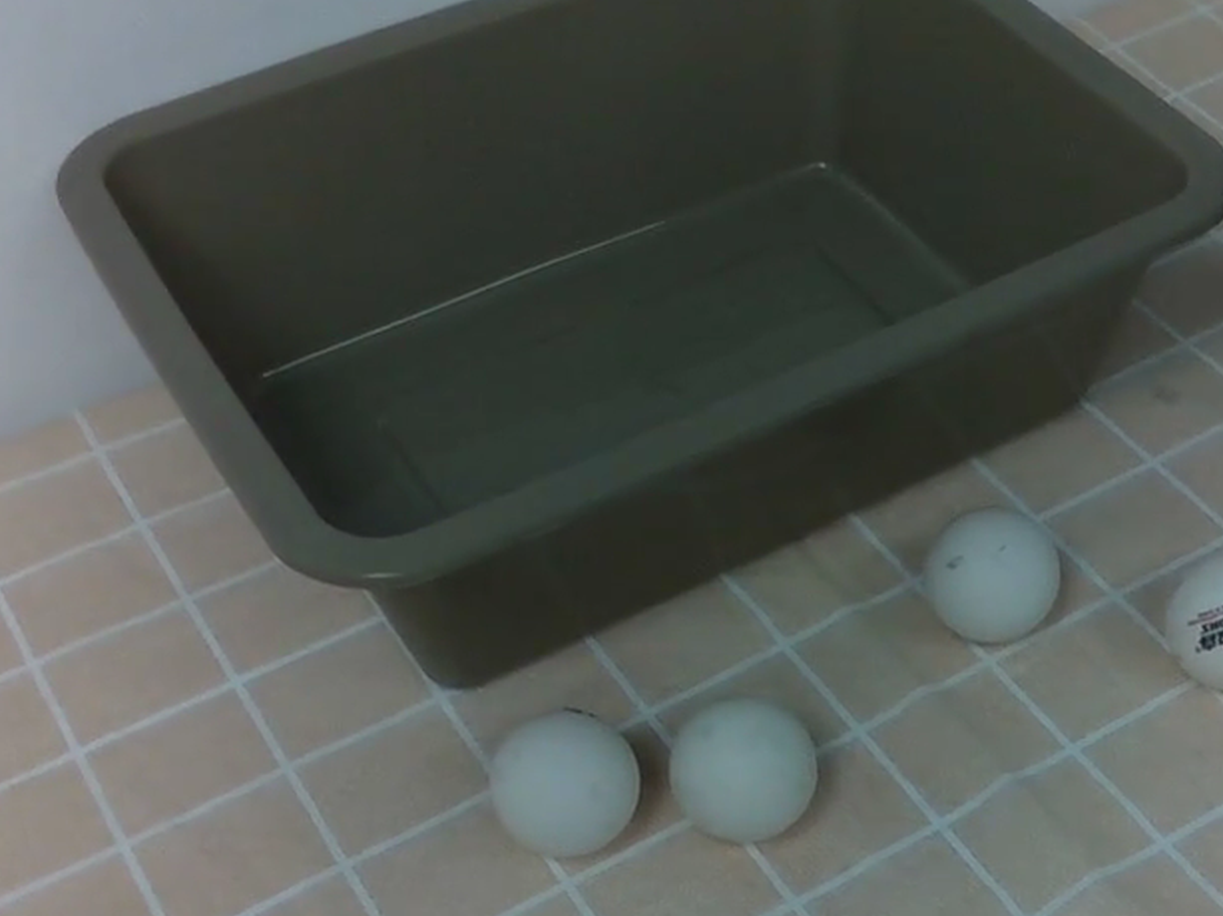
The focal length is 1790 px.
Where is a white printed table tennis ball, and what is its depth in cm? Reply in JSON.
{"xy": [741, 767], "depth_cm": 46.8}
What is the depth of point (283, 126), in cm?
57.7
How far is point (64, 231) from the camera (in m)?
0.58
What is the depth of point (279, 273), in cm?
60.4
